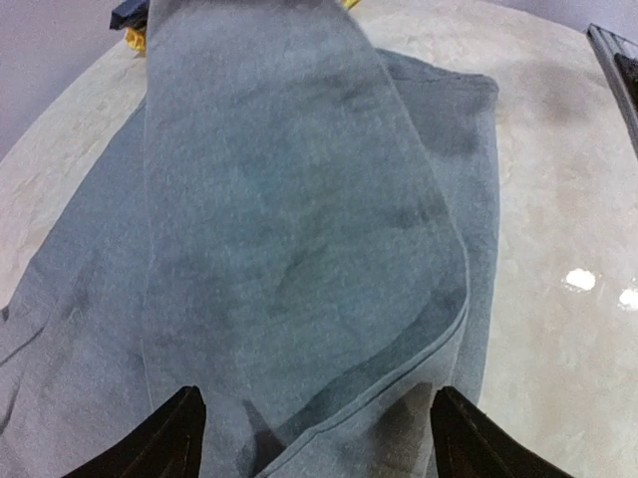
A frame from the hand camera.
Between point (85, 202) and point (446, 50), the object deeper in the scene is point (446, 50).
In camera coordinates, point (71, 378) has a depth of 6.4 in.
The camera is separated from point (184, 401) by 3.1 in.
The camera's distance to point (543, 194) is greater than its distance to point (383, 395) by 2.4 in.
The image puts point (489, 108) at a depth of 9.5 in.
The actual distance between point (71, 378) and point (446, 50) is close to 17.2 in.
